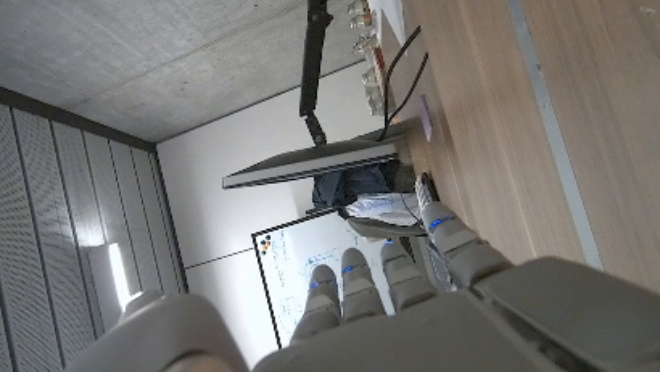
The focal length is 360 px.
**Question:** How far is the spot at column 301, row 232 from me, looking through this camera? Roughly is fine.
**Answer:** 2.0 metres

**Question:** Please verify whether the lens is less than 2.8 metres from the spot at column 136, row 20.
**Answer:** yep

**Question:** Need depth of the spot at column 387, row 31 from the camera. Roughly is fine.
**Answer:** 1.1 metres

**Question:** In this picture, how far from the camera is the spot at column 298, row 65? Roughly is fine.
**Answer:** 2.1 metres

**Question:** Camera distance of the spot at column 285, row 82? Roughly is fine.
**Answer:** 2.2 metres

**Question:** need distance the spot at column 387, row 31 to the spot at column 136, row 20
Roughly is fine.
**Answer:** 1.0 metres

